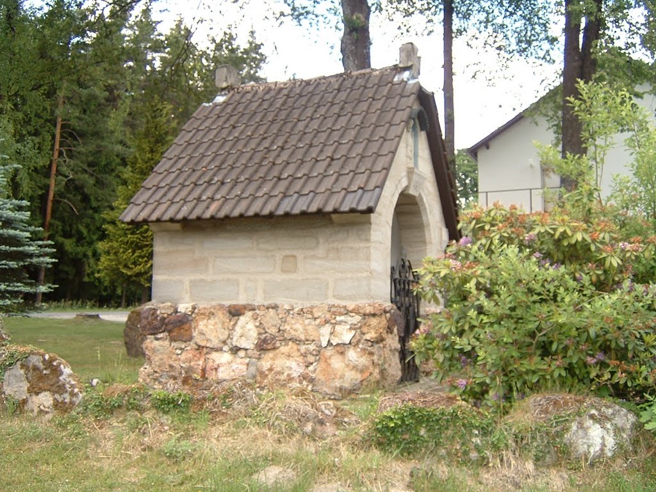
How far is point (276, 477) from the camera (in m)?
4.254
